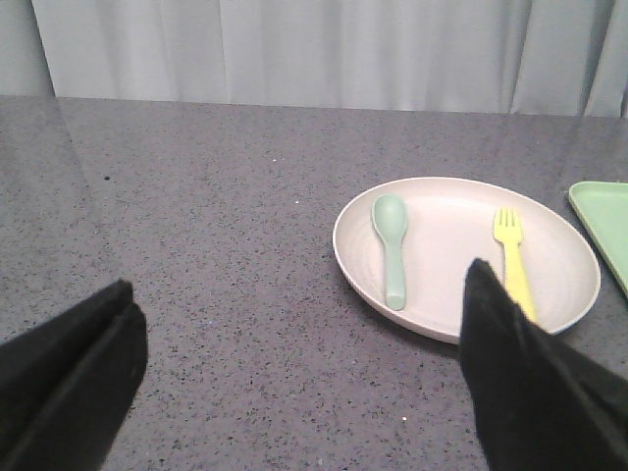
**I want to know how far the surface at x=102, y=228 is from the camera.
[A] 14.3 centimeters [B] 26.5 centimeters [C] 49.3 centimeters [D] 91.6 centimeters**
C

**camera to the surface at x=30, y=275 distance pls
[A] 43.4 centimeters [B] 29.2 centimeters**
A

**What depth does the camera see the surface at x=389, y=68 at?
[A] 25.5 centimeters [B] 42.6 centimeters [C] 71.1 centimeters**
C

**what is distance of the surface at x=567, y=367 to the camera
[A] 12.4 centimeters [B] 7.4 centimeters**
B

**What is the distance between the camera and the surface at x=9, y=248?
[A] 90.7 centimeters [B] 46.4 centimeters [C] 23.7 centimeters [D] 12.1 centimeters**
B

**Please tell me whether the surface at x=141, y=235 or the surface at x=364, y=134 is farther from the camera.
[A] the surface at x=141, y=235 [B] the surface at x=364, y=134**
B

